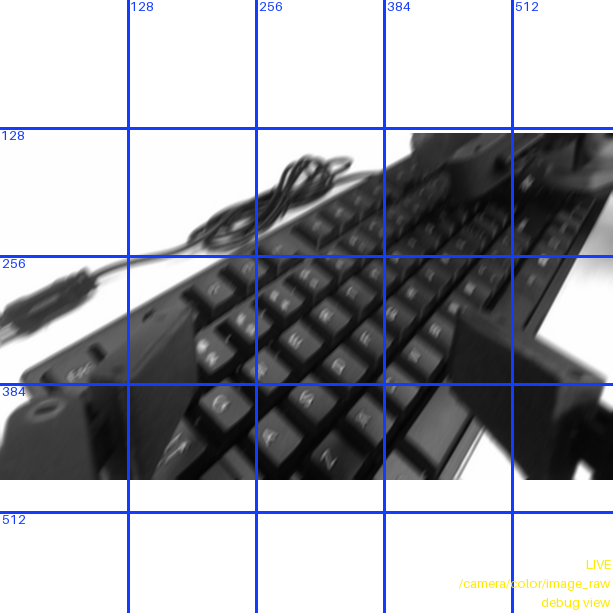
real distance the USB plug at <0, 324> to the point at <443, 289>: 195 millimetres
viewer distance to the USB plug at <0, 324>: 133 millimetres
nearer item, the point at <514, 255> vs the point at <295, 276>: The point at <295, 276>
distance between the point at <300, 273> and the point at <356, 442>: 75 millimetres
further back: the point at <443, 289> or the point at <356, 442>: The point at <443, 289>
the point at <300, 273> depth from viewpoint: 159 millimetres
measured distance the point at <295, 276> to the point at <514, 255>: 132 millimetres
